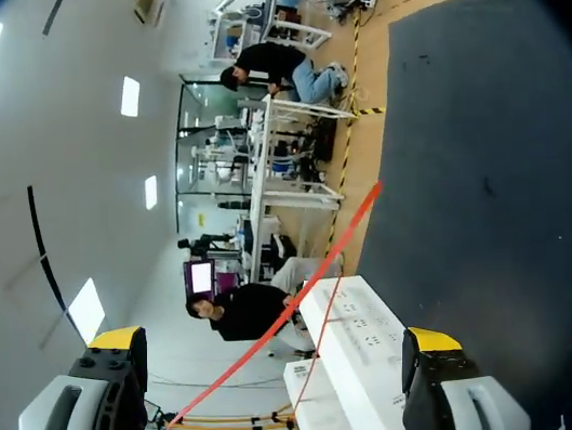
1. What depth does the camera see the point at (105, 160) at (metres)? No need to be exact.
2.2 meters
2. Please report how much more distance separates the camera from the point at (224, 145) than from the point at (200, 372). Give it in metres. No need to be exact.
0.7 meters
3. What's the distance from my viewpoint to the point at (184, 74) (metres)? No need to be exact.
3.7 meters
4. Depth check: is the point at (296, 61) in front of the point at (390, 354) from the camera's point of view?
No
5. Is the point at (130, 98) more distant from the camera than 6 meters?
No
